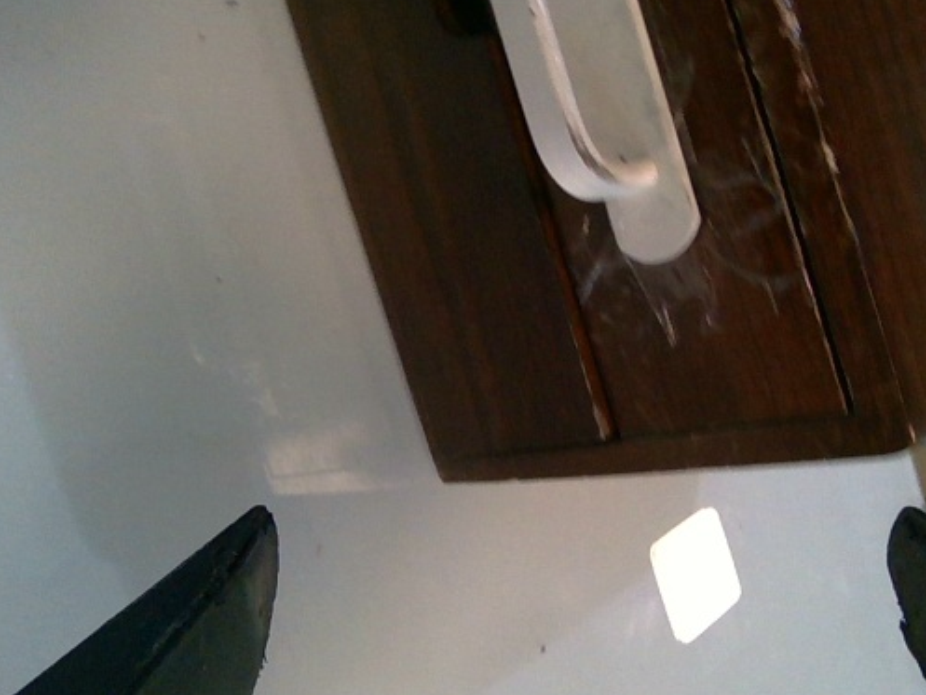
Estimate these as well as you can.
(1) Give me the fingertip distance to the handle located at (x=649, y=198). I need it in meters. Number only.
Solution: 0.128
